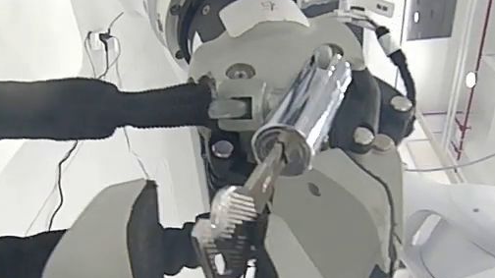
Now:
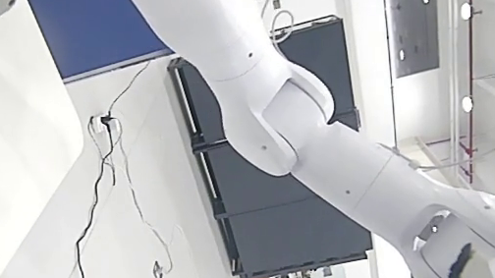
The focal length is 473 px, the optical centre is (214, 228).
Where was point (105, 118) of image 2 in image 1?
[104, 35]
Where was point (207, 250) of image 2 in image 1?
[188, 189]
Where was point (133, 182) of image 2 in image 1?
hidden
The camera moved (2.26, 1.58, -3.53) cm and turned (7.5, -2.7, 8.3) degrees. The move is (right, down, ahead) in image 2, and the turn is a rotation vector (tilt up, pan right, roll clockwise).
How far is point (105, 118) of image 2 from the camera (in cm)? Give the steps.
In image 1: (104, 35)
Lens distortion: small
With the camera's turn undone = (104, 35) rotated by (-7.5, 2.7, -8.3) degrees = (110, 120)
Disparity in x = 110 - 105 = 5 px, too small to triangulate
Depth ≈ 239.8 cm
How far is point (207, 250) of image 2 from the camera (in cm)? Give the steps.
In image 1: (188, 189)
Lens distortion: small
With the camera's turn undone = (188, 189) rotated by (-7.5, 2.7, -8.3) degrees = (209, 253)
Disparity in y = 253 - 250 = 3 px, too small to triangulate
Depth ≈ 384.9 cm
